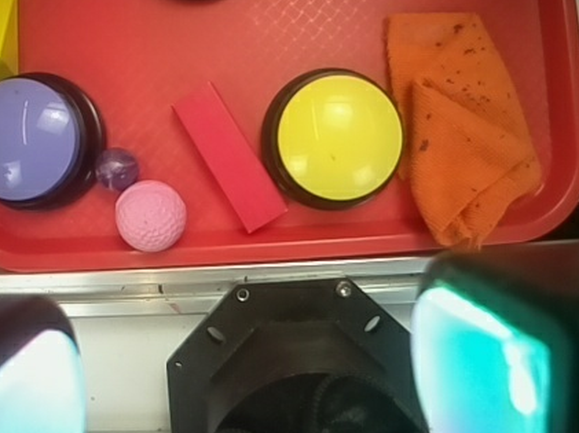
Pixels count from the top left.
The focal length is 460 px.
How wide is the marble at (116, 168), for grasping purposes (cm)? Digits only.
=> 2.4
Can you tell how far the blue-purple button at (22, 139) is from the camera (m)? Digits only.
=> 0.247
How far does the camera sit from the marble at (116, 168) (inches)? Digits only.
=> 10.2
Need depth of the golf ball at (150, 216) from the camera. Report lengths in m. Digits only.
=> 0.249
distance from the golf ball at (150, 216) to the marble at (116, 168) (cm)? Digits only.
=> 3.5
